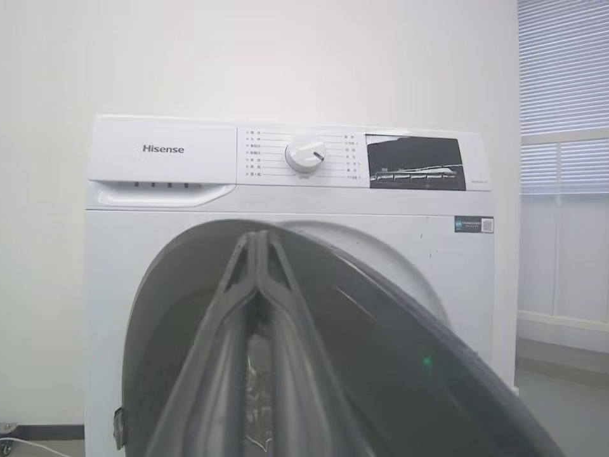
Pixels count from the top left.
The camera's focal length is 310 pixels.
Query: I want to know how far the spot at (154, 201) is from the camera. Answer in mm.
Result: About 407 millimetres from the camera.
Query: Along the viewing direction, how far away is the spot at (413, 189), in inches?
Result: Roughly 19.2 inches.
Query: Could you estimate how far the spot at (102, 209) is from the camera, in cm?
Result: 39.1 centimetres.
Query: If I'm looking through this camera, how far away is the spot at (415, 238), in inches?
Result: Its depth is about 18.9 inches.
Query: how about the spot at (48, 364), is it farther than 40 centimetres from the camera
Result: Yes.
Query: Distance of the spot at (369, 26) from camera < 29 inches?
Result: No.
